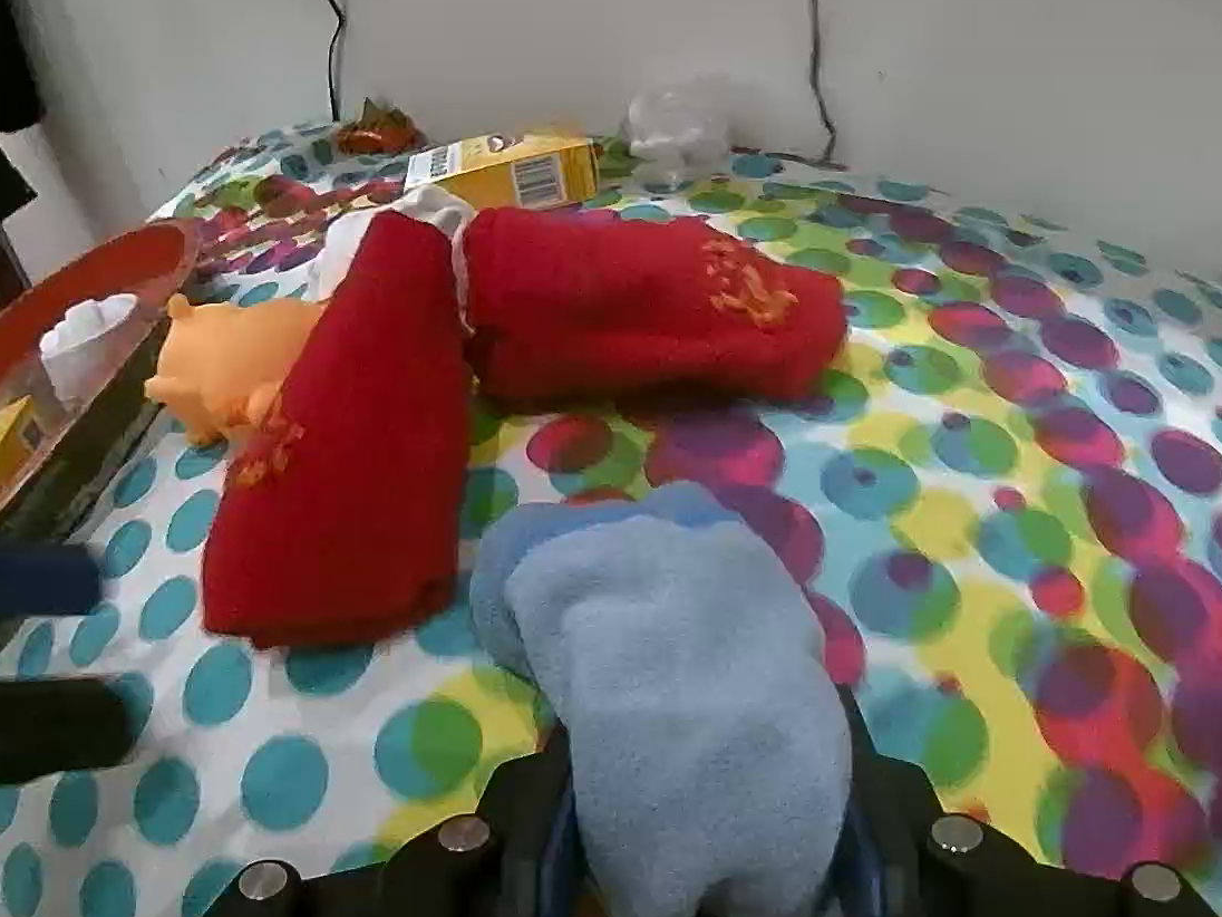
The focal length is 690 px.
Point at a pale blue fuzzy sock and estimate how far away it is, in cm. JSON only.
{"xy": [658, 625], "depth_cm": 9.8}
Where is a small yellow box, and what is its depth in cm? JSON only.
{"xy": [534, 171], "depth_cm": 26.6}
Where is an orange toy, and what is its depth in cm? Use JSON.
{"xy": [224, 363], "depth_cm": 16.2}
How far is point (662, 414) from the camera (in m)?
0.187
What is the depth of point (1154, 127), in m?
0.205
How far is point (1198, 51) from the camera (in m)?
0.169
